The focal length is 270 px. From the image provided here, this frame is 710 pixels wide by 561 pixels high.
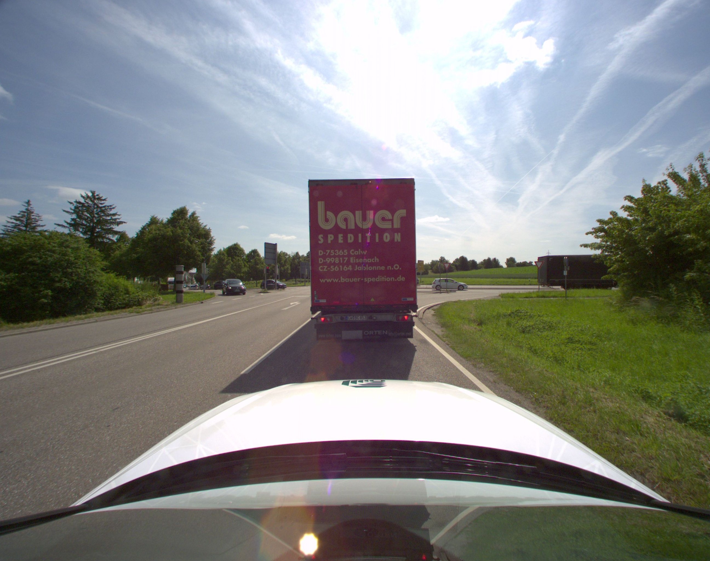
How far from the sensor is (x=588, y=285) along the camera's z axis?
28.9 meters

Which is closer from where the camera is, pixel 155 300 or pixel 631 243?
pixel 631 243

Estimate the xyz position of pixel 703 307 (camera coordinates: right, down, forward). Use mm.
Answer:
(9787, 806, 7564)

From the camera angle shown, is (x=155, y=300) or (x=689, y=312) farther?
(x=155, y=300)

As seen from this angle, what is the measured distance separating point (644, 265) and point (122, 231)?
2854 inches

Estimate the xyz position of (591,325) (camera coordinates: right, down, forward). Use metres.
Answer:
(6.92, 1.38, 7.93)

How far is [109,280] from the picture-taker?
17.1m

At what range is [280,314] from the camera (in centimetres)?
1162

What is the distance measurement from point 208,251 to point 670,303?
36.6 m

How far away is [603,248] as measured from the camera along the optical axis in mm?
11717

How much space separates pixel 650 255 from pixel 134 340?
16762 mm

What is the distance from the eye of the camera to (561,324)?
8.68 m

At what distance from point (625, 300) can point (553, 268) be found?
2179cm

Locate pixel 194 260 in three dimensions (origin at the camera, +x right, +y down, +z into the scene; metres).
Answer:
(-18.26, -2.06, 29.28)

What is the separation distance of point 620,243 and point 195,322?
1689 cm

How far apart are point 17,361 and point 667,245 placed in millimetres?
18978

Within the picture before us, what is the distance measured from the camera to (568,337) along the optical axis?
728 centimetres

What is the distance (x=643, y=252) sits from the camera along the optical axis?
976 cm

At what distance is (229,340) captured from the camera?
267 inches

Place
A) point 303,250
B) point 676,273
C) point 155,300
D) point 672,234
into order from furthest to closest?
1. point 155,300
2. point 672,234
3. point 676,273
4. point 303,250

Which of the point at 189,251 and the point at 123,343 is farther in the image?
the point at 189,251

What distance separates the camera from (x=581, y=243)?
12413 mm

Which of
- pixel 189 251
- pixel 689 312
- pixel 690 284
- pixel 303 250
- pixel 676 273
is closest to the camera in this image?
pixel 303 250
